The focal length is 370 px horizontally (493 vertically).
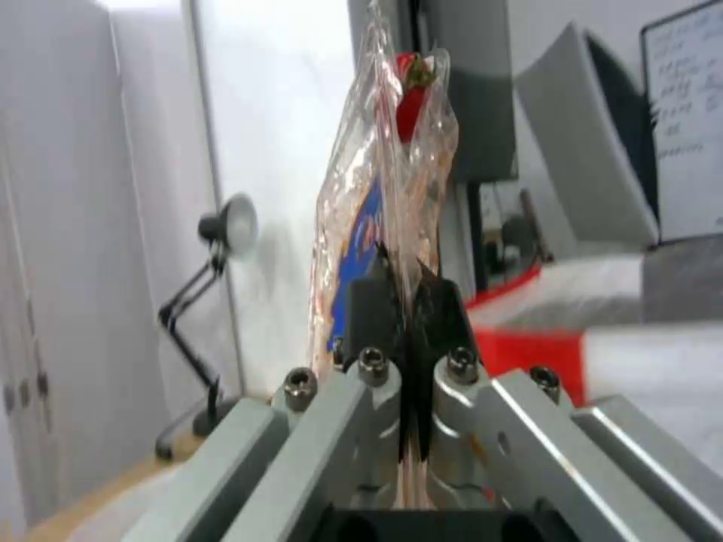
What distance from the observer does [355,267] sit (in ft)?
0.532

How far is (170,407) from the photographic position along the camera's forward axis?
1336 millimetres

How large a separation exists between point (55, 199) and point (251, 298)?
574 millimetres

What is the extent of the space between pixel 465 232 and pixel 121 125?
1269mm

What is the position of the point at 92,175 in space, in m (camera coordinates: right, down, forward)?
(-0.846, -0.225, 1.136)

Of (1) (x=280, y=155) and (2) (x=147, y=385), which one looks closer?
(1) (x=280, y=155)

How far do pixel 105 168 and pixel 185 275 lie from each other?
363 mm

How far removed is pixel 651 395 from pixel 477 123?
91.0 cm

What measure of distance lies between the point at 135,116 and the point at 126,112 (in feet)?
0.176

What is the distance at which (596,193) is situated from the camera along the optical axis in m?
1.558

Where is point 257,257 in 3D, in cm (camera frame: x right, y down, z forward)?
(-31.8, -3.0, 110.1)

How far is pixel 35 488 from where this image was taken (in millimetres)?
890

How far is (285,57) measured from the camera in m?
0.968

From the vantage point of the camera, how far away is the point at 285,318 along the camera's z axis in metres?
1.072

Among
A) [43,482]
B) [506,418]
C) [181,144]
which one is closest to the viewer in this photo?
[506,418]

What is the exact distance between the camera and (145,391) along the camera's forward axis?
4.090 feet

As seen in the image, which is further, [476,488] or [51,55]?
[51,55]

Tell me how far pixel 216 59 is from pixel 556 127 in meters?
1.381

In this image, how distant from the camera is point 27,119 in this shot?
0.980 meters

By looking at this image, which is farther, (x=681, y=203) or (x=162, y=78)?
(x=681, y=203)

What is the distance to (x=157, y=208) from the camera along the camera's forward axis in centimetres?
124.0

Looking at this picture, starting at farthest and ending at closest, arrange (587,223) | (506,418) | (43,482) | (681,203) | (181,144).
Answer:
(681,203) > (587,223) > (181,144) > (43,482) > (506,418)

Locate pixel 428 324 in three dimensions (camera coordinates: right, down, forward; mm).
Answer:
(20, 12, 111)
